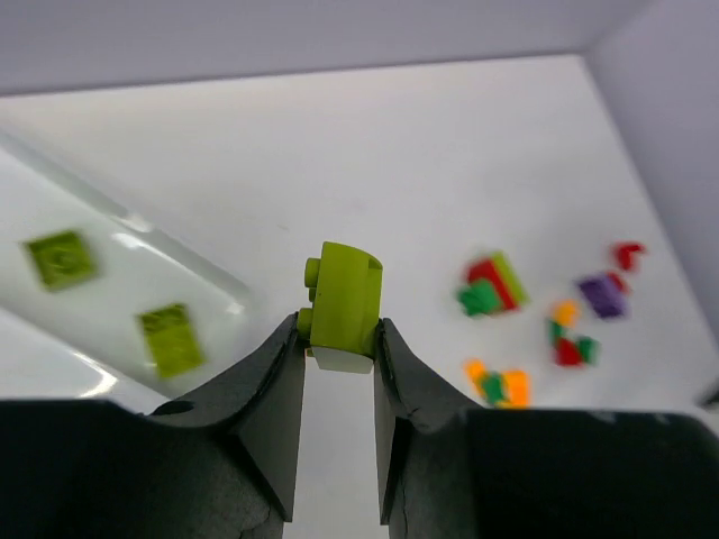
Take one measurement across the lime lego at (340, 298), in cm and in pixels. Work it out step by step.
Actual span ≈ 3.2 cm
Opposite edges: (333, 348), (349, 246)
Span in the image = √((349 − 333)² + (348 − 246)²) = 103 px
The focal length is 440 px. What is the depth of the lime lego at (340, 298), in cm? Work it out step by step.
Distance = focal length × actual span / span in the image = 440 × 3.2 / 103 = 13.7 cm
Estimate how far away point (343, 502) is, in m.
0.344
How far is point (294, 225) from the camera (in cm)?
38.5
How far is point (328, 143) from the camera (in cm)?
42.3
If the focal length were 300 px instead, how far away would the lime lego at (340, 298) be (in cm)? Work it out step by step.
Distance = focal length × actual span / span in the image = 300 × 3.2 / 103 = 9.3 cm
